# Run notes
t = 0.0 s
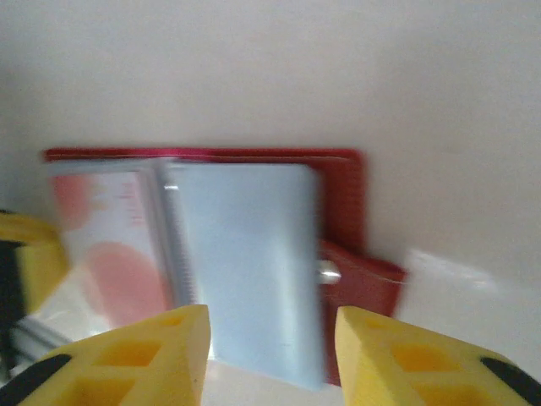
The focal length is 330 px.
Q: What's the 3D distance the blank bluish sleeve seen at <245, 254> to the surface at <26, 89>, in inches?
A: A string stretched from the blank bluish sleeve seen at <245, 254> to the surface at <26, 89> would measure 5.5 inches.
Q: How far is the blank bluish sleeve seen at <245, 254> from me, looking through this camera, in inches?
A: The blank bluish sleeve seen at <245, 254> sits 5.0 inches from the camera.
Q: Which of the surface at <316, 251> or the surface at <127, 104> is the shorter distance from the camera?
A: Out of the surface at <316, 251> and the surface at <127, 104>, closest to the camera is the surface at <316, 251>.
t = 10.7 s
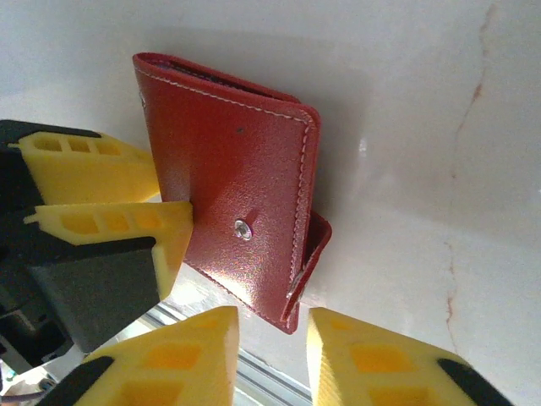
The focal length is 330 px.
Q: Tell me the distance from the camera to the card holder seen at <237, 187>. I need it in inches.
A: The card holder seen at <237, 187> is at a depth of 4.7 inches.
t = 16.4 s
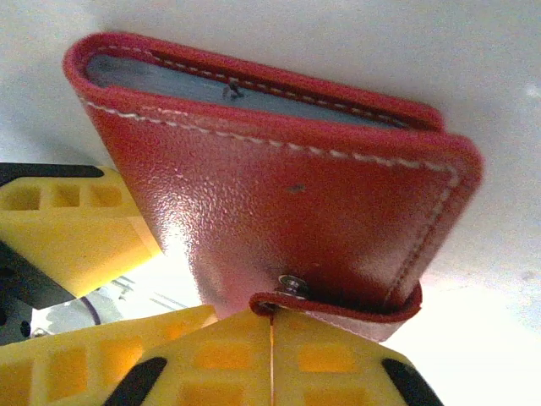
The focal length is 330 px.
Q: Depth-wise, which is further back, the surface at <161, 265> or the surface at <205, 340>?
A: Of the surface at <161, 265> and the surface at <205, 340>, the one sitting further away is the surface at <161, 265>.
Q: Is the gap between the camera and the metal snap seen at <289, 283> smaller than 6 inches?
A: yep
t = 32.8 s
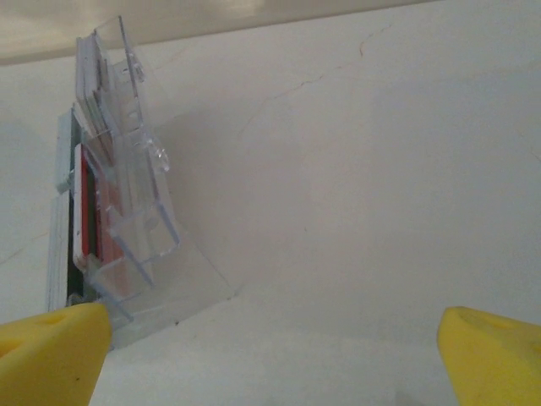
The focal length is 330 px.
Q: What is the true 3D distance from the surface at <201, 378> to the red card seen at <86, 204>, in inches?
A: The distance from the surface at <201, 378> to the red card seen at <86, 204> is 4.4 inches.
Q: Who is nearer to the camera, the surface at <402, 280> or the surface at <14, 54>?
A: Between the surface at <402, 280> and the surface at <14, 54>, the one more in the foreground is the surface at <402, 280>.
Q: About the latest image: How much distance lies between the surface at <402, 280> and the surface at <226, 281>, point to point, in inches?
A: The estimated distance from the surface at <226, 281> to the surface at <402, 280> is 4.1 inches.
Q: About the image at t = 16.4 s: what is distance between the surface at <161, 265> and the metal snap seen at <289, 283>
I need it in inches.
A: From the surface at <161, 265> to the metal snap seen at <289, 283> it is 5.2 inches.
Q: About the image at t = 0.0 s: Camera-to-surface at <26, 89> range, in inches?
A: Seen from the camera, the surface at <26, 89> lies at a depth of 6.4 inches.
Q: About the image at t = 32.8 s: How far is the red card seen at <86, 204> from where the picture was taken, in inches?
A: The camera sees the red card seen at <86, 204> at a depth of 7.0 inches.
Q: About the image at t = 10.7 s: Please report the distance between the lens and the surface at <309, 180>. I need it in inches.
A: Measured from the camera, the surface at <309, 180> is 3.9 inches away.
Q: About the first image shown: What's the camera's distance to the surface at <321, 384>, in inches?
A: The camera sees the surface at <321, 384> at a depth of 5.5 inches.
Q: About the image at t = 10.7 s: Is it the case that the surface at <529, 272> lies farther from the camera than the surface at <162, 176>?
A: nope
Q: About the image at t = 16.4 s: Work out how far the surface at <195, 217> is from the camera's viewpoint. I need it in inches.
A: The camera sees the surface at <195, 217> at a depth of 3.2 inches.
